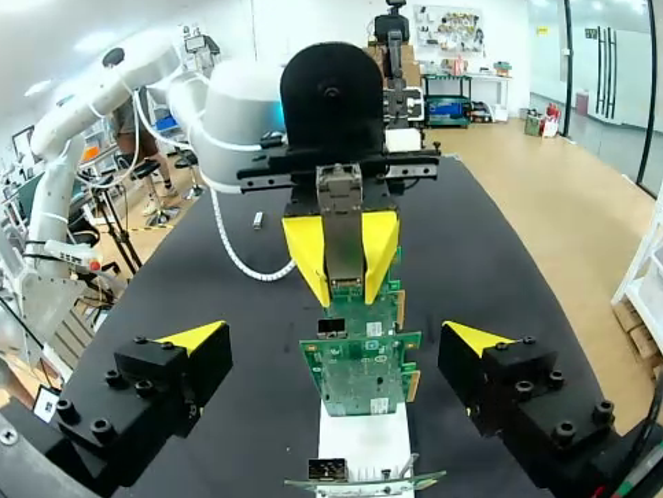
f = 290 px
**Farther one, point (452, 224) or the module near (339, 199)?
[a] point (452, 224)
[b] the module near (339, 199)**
a

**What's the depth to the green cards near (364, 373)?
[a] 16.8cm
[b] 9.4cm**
a

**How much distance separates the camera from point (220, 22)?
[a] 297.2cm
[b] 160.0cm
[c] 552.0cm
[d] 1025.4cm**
a

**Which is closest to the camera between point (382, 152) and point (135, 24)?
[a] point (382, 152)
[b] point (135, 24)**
a

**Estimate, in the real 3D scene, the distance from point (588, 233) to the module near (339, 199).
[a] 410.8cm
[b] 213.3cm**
b

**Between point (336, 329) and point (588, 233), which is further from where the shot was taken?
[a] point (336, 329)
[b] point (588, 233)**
b

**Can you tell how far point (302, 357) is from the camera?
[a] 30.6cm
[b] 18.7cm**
a

